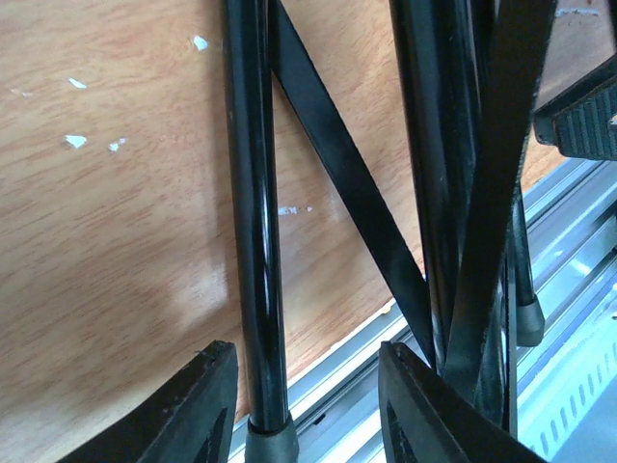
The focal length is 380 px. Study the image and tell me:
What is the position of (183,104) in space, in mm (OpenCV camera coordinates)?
(-35, -35, 107)

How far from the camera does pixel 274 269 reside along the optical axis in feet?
0.38

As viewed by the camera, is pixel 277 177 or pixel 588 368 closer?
pixel 277 177

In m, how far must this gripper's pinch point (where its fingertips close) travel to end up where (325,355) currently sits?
0.05

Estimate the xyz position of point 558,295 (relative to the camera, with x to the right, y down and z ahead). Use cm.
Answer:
(14.9, 3.9, 21.9)

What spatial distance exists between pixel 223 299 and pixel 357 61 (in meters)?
0.09

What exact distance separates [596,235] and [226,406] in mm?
249

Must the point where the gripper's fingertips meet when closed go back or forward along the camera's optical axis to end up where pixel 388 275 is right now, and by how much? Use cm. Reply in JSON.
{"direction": "forward", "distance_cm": 2.2}

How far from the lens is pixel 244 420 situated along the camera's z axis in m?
0.13

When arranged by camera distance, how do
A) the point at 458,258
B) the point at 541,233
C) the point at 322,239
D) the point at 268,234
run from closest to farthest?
the point at 458,258
the point at 268,234
the point at 322,239
the point at 541,233

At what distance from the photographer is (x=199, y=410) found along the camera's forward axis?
6.7 centimetres

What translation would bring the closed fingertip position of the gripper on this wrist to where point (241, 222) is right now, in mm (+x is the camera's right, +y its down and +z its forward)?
(-20, -36, 17)

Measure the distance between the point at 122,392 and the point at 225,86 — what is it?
3.67 inches

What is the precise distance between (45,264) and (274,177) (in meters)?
0.07

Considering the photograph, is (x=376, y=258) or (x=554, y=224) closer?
(x=376, y=258)

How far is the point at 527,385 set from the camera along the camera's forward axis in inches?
8.17

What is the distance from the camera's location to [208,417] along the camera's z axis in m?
0.07

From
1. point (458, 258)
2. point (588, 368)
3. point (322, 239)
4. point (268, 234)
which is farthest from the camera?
point (588, 368)

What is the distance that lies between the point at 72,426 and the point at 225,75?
0.11m

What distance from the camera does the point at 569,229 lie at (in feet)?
0.72

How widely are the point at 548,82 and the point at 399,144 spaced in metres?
0.10

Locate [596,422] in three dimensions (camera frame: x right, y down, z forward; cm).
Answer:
(19.7, 13.1, 25.4)

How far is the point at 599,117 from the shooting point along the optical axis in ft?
0.42

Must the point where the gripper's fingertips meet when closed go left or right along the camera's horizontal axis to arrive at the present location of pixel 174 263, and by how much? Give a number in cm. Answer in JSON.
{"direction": "left", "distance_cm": 3.9}

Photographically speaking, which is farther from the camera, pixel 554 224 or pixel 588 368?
pixel 588 368

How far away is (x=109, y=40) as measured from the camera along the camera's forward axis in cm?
9.6

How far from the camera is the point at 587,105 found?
128mm
